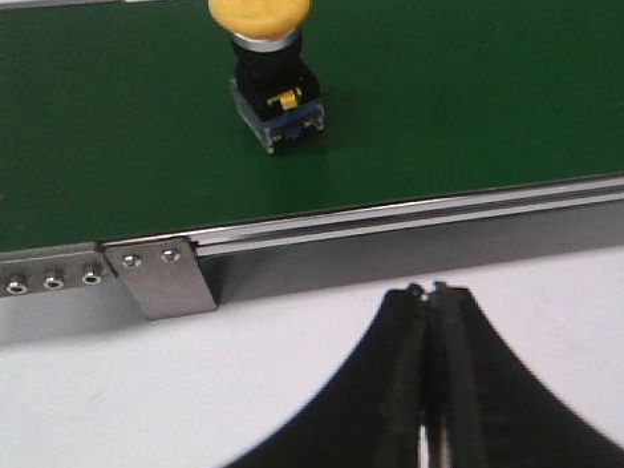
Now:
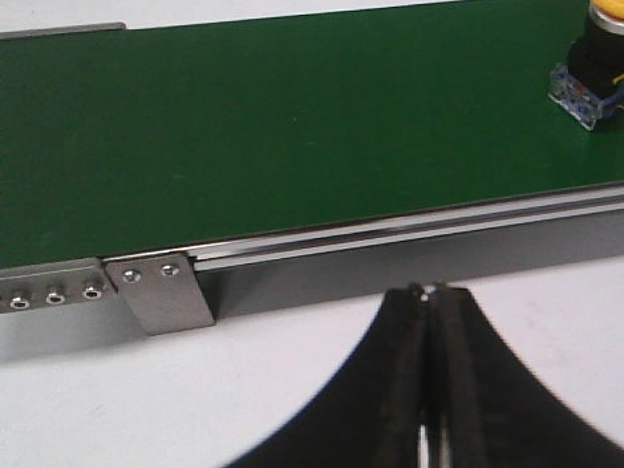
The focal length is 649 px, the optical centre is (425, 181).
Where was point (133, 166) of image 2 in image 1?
[132, 147]
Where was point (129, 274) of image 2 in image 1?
[129, 259]
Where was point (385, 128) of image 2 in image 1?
[393, 111]
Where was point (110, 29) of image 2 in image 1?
[108, 2]
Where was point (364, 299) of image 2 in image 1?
[369, 285]
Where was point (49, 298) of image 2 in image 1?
[47, 283]
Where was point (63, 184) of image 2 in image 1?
[60, 165]
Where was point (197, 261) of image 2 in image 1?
[199, 246]
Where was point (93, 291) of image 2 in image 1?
[92, 277]
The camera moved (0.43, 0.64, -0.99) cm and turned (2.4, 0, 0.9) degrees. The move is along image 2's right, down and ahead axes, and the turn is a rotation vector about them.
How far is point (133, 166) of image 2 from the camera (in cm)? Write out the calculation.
Same point in image 1: (132, 147)
Lens distortion: small
Without the rotation = (132, 147) rotated by (-2.4, 0, -0.9) degrees = (132, 179)
Shift in y = 179 - 166 = 13 px
Pixels from centre = 179 - 181 = -2 px
Depth = (focal length * move down - pixels from centre * move ahead) / shift = (649 * 0.64 - (-2) * (-0.99)) / 13 = (415.36 - 1.98) / 13 = 413.38 / 13 = 31.8 cm
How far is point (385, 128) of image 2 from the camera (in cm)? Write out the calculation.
Same point in image 1: (393, 111)
Lens distortion: small
Without the rotation = (393, 111) rotated by (-2.4, 0, -0.9) degrees = (392, 139)
Shift in y = 139 - 128 = 11 px
Pixels from centre = 139 - 181 = -42 px
Depth = (focal length * move down - pixels from centre * move ahead) / shift = (649 * 0.64 - (-42) * (-0.99)) / 11 = (415.36 - 41.58) / 11 = 373.78 / 11 = 34.0 cm
